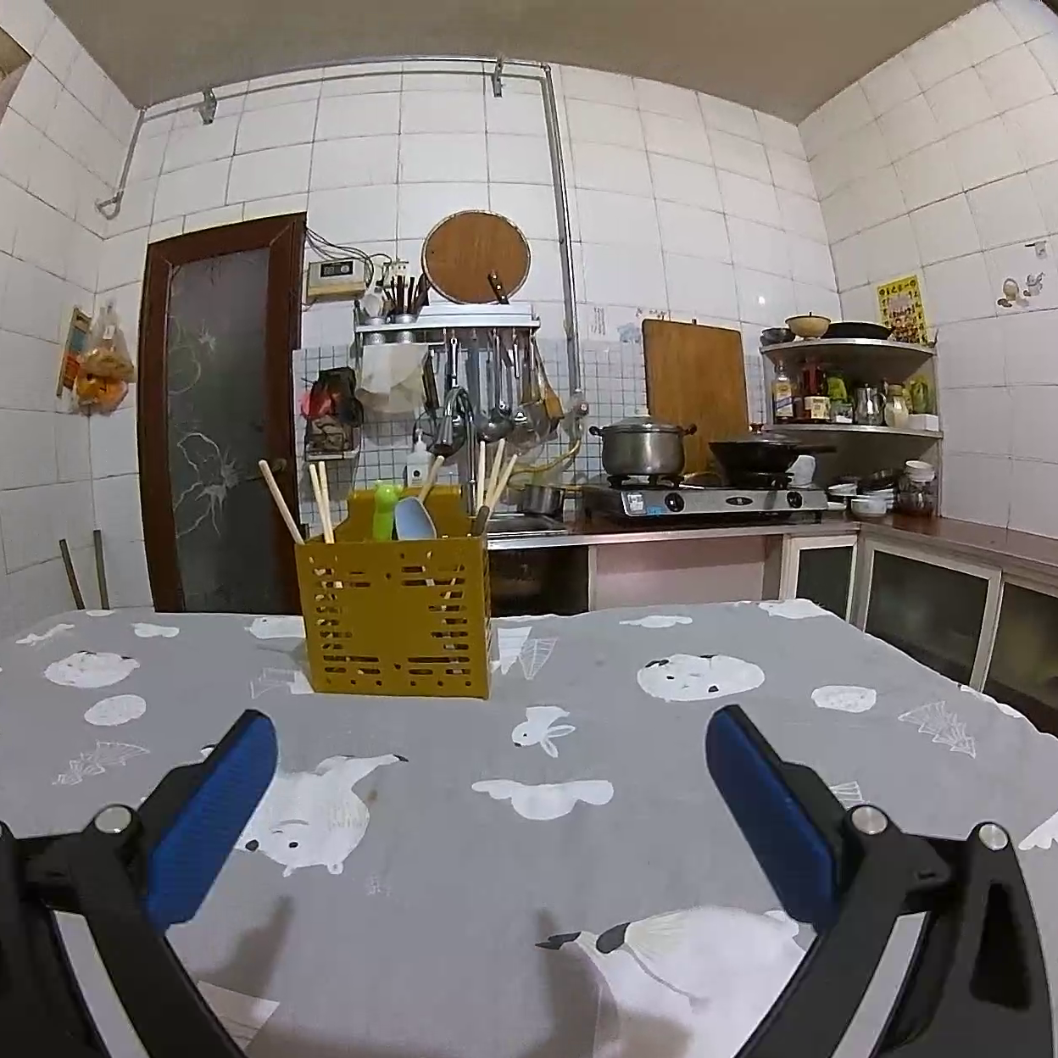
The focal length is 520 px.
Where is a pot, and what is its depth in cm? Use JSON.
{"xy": [639, 445], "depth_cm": 137.9}
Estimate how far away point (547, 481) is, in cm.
169.1
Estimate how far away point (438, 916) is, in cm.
18.4
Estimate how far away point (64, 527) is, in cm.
137.3
